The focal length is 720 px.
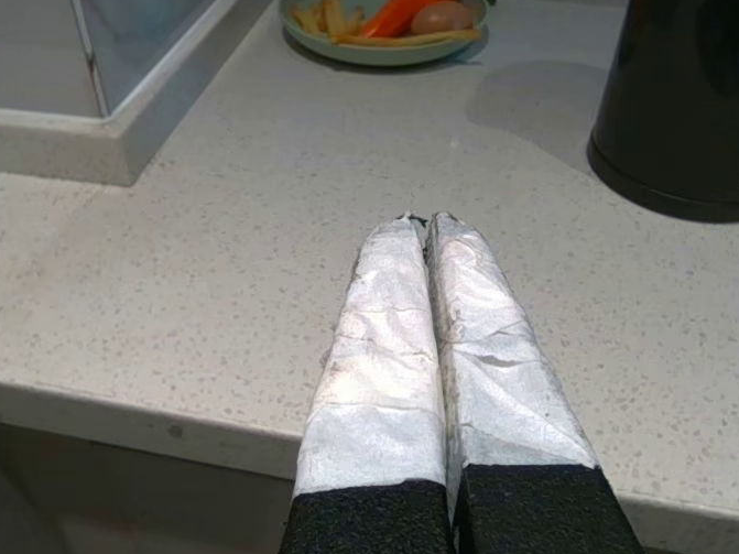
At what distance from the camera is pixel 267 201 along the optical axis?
0.48m

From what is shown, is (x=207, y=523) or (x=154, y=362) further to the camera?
(x=207, y=523)

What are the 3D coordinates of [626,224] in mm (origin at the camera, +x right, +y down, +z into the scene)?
(167, -34, 467)

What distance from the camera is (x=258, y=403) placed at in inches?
13.95

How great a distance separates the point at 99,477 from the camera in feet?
1.43

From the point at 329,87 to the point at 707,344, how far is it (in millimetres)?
360

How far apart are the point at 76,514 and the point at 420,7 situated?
50.0 centimetres

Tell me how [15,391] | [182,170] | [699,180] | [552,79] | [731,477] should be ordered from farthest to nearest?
1. [552,79]
2. [182,170]
3. [699,180]
4. [15,391]
5. [731,477]

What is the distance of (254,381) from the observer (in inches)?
14.38

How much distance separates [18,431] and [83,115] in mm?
206

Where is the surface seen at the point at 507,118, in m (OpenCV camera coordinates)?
(0.109, -0.125, 0.567)

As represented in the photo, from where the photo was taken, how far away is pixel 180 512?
1.455 ft

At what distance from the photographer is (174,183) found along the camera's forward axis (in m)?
0.49

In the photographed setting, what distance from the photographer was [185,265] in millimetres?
429

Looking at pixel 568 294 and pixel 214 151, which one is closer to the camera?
pixel 568 294

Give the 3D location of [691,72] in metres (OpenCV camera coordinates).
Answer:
(0.190, -0.121, 0.422)

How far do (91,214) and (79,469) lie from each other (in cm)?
16.2

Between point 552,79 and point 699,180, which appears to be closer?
point 699,180

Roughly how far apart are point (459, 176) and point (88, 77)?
0.835ft

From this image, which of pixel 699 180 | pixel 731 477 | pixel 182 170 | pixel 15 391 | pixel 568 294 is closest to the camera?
pixel 731 477

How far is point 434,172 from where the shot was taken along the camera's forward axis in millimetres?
507

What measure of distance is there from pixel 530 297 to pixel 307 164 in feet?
0.63

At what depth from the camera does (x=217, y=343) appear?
38.4cm
